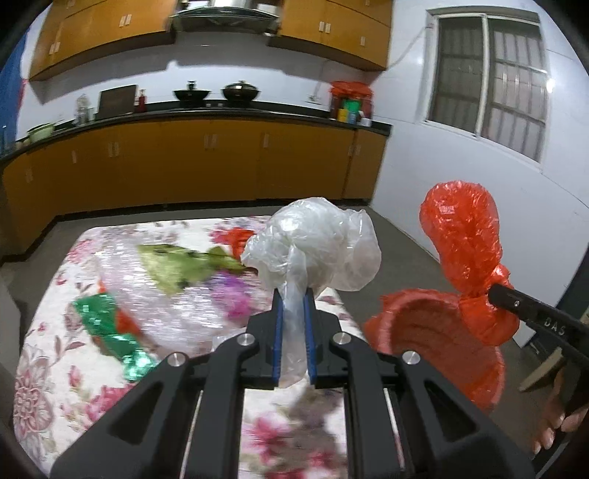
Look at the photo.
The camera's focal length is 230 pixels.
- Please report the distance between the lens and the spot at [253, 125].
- About 1.459 m.
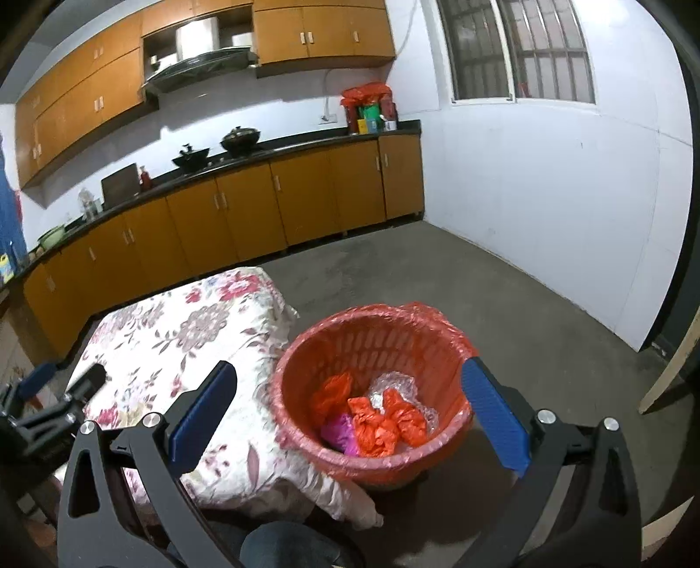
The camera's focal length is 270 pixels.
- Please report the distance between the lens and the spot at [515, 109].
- About 0.990 m.
